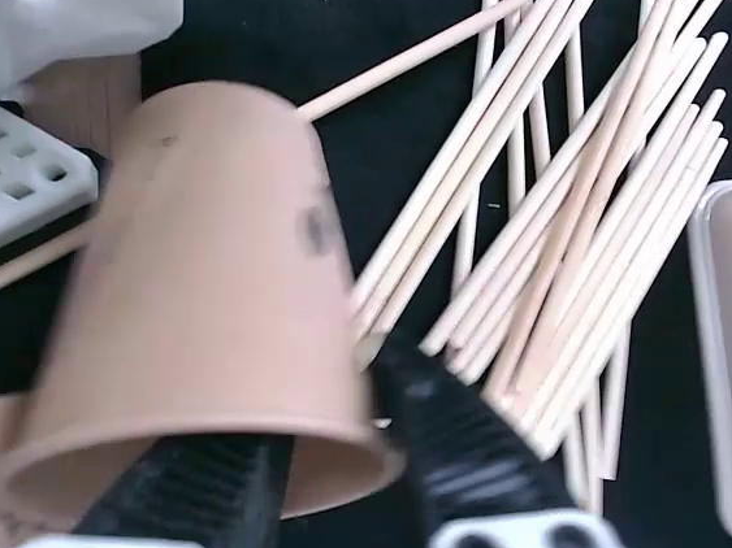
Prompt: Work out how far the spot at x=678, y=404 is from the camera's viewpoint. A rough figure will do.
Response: 9 inches

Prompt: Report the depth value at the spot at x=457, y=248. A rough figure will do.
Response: 8 inches

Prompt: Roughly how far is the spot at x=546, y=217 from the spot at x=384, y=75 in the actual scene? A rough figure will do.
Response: 3 inches

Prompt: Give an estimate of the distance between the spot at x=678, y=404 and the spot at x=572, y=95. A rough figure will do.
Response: 5 inches

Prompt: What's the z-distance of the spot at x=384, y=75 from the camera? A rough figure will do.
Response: 7 inches

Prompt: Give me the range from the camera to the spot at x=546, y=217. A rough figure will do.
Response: 8 inches

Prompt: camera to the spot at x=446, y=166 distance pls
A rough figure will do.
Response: 8 inches

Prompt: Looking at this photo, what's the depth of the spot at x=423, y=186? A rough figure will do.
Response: 8 inches

